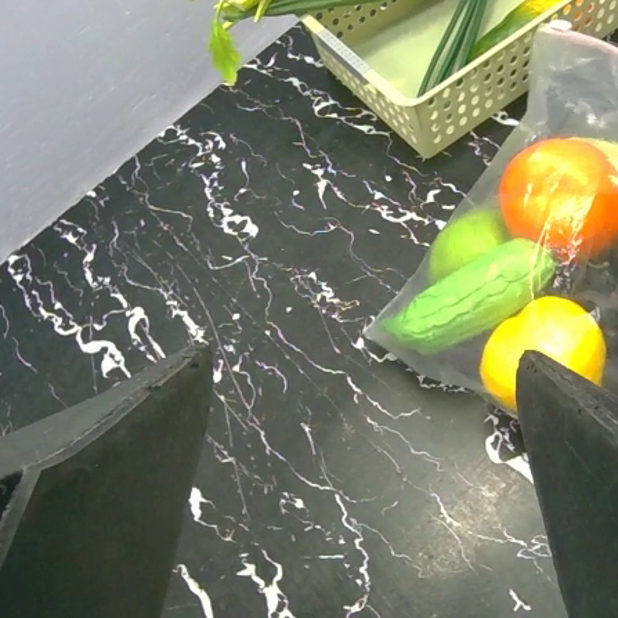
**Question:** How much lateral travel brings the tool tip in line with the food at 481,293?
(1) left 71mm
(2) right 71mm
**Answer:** 2

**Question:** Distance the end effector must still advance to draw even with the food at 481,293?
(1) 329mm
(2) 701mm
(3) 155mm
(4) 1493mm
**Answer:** 3

